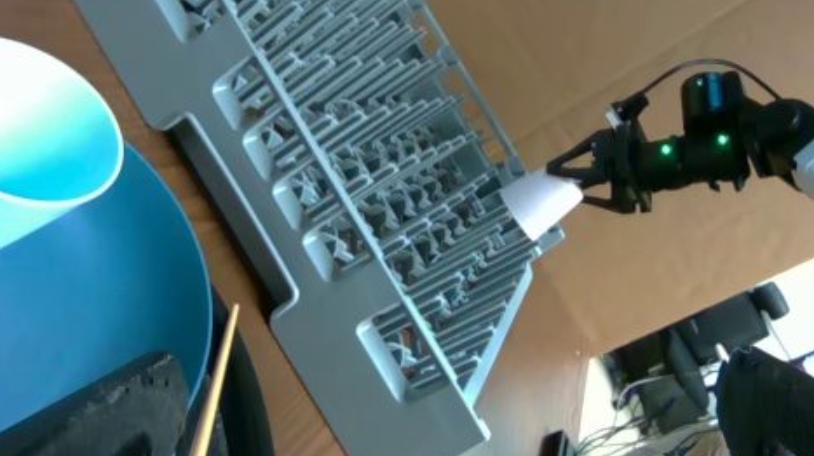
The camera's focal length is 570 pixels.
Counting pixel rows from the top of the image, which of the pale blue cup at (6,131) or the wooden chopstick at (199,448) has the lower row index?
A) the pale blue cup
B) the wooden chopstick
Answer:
A
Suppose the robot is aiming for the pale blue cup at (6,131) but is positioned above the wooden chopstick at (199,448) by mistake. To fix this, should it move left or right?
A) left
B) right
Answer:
A
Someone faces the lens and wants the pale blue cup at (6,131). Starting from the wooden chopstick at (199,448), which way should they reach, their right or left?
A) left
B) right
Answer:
B
